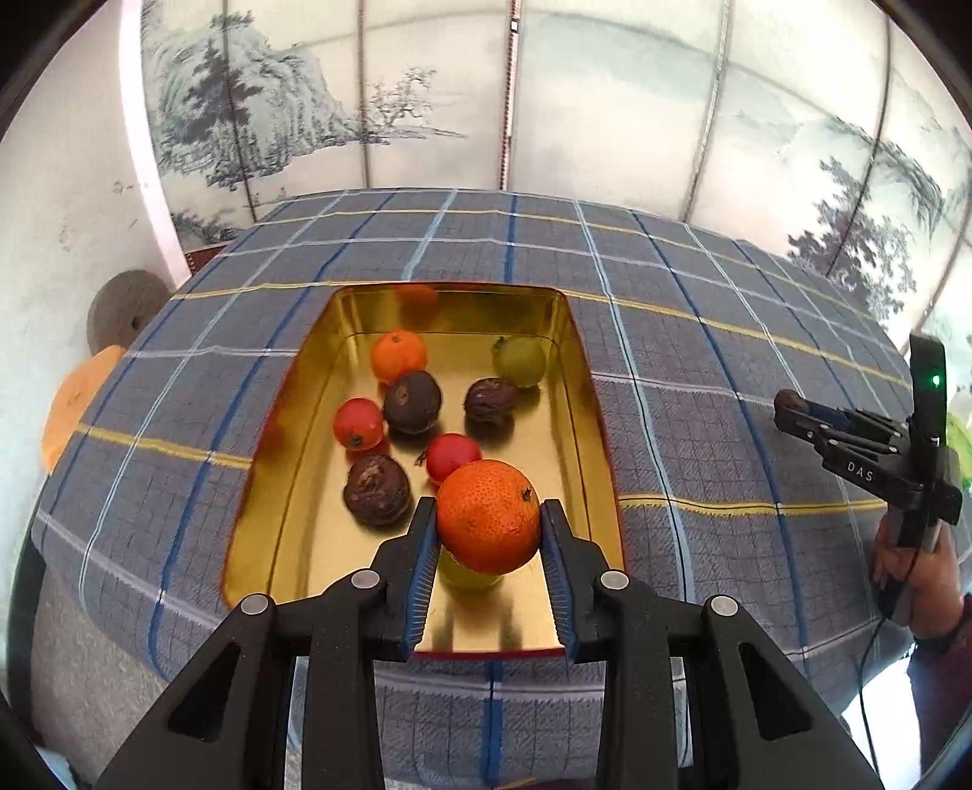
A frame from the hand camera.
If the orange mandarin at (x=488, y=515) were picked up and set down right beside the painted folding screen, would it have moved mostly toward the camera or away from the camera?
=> away from the camera
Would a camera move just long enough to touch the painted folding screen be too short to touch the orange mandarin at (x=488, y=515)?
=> no
